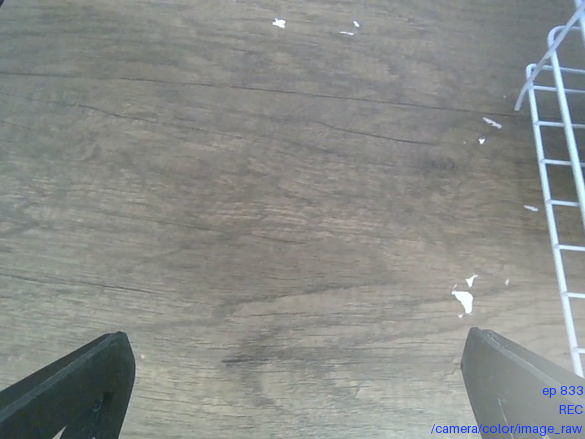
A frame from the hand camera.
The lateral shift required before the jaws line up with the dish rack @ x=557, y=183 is 7.4 inches right.
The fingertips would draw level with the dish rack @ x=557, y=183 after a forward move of 6.8 inches.
